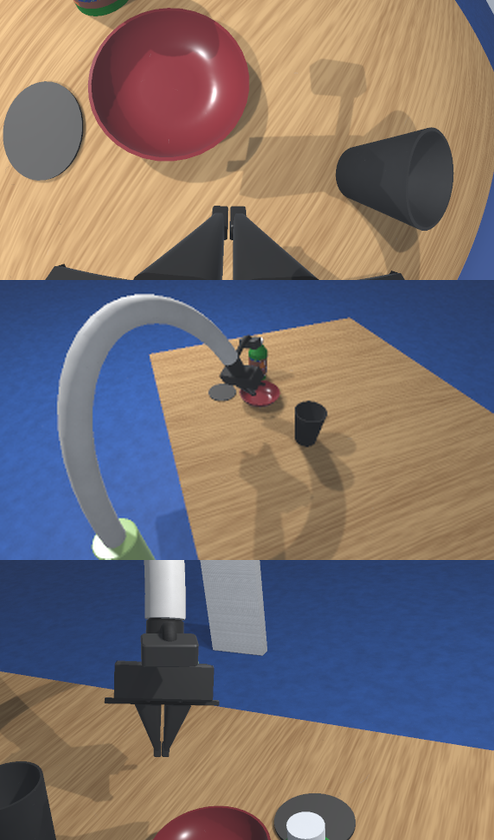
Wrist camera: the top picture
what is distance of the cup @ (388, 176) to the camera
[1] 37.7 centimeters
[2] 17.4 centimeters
2
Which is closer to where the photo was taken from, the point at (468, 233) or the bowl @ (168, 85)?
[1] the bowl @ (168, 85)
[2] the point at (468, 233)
1
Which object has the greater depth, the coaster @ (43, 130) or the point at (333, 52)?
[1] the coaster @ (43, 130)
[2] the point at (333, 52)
2
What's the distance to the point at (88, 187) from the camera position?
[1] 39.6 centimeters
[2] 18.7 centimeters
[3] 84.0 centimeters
2
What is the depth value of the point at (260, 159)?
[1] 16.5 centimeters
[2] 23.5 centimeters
2
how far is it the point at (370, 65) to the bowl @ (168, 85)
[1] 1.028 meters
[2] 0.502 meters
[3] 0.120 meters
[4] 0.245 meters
4
